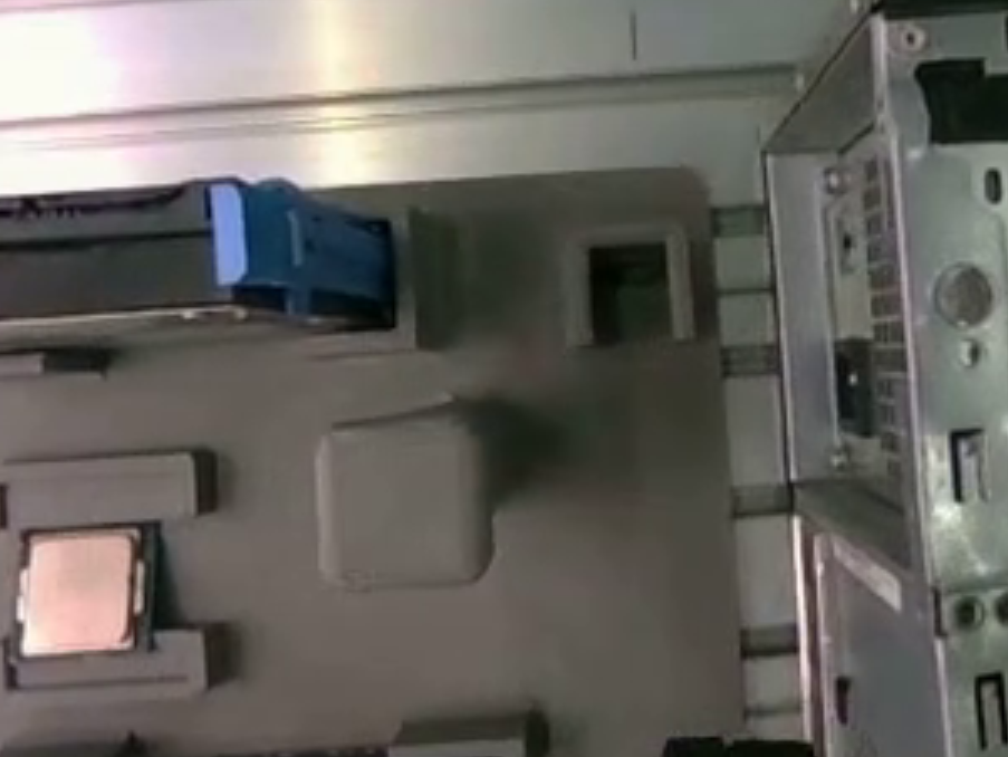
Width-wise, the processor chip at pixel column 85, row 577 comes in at 3.4 cm.
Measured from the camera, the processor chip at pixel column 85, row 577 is 35.7 cm away.
